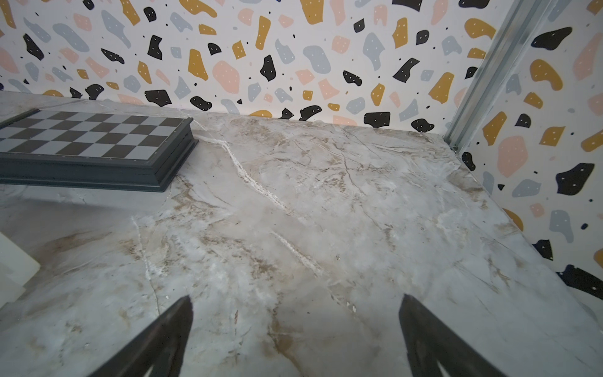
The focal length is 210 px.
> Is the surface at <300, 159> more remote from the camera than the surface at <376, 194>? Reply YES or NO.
YES
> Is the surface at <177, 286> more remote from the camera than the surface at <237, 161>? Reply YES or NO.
NO
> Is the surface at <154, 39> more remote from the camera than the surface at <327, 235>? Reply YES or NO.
YES
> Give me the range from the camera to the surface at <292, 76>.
0.432 m
